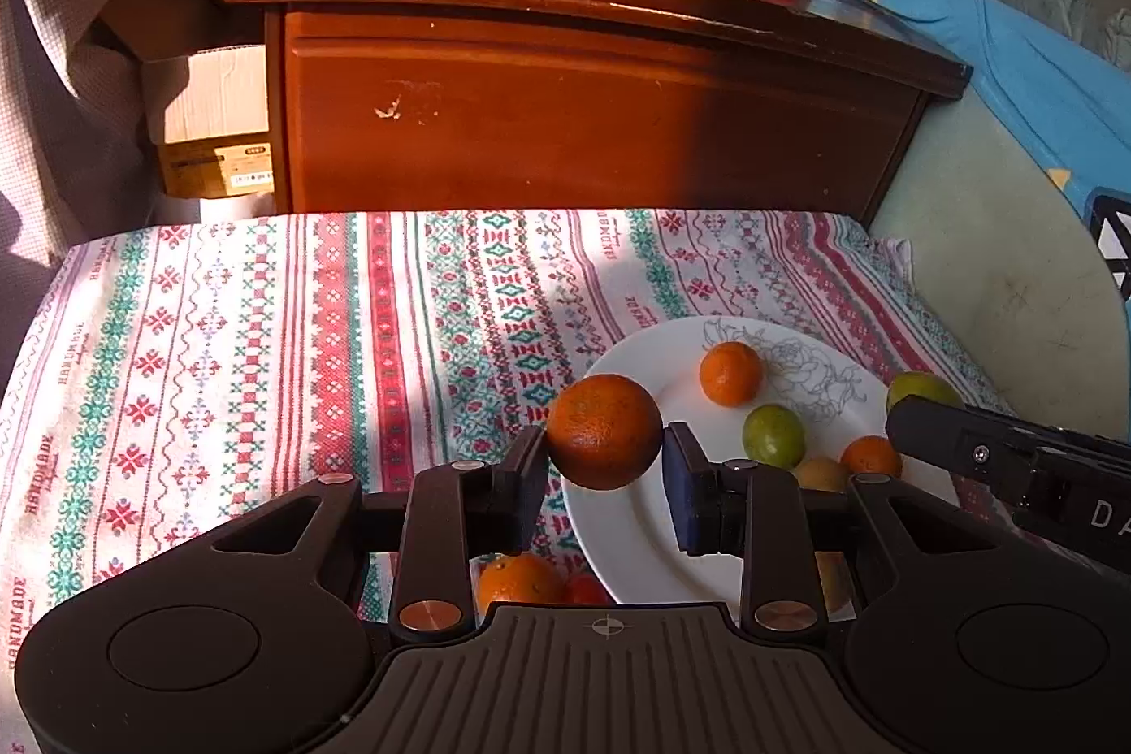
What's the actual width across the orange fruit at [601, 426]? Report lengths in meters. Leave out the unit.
0.028
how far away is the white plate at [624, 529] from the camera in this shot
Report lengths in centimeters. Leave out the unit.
22.8
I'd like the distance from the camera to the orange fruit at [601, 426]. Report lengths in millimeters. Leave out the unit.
140
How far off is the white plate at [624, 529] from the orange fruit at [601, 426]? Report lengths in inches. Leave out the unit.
4.3
